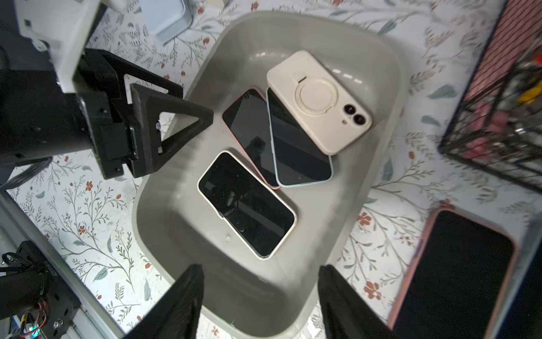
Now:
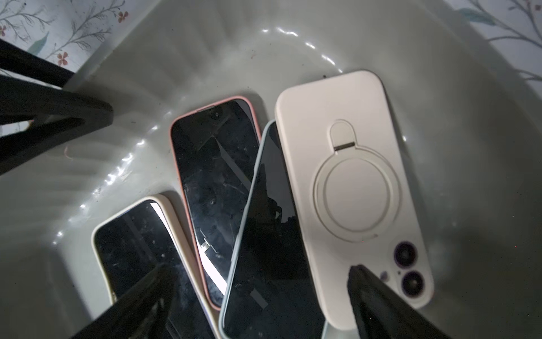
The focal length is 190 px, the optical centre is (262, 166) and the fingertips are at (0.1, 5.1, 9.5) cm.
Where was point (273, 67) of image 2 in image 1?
[260, 71]
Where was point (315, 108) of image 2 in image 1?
[284, 72]
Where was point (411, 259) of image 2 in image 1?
[353, 110]
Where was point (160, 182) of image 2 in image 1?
[225, 145]
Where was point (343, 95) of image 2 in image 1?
[293, 62]
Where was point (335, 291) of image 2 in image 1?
[325, 136]
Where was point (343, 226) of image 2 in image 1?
[315, 109]
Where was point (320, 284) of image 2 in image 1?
[316, 136]
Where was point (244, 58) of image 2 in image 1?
[246, 74]
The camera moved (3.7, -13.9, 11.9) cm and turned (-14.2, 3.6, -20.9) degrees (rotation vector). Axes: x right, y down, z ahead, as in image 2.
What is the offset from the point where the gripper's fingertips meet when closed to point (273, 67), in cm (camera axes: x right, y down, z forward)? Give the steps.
In image 1: (260, 71)
Lens distortion: small, but non-square pixels can throw off triangulation
Estimated depth ≈ 15.7 cm
Right of the camera ≈ 0.9 cm
Down from the camera ≈ -7.6 cm
From the fingertips = (right, down, depth) - fingertips = (0.9, -7.6, 15.7) - (0.1, 5.1, 9.5) = (0.8, -12.7, 6.2) cm
Between the fingers? no
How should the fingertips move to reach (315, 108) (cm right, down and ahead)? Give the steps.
In image 1: (284, 72)
Lens distortion: small, but non-square pixels can throw off triangulation
Estimated depth ≈ 12.3 cm
Right of the camera ≈ 3.4 cm
Down from the camera ≈ -3.5 cm
From the fingertips = (right, down, depth) - fingertips = (3.4, -3.5, 12.3) - (0.1, 5.1, 9.5) = (3.3, -8.6, 2.8) cm
Between the fingers? no
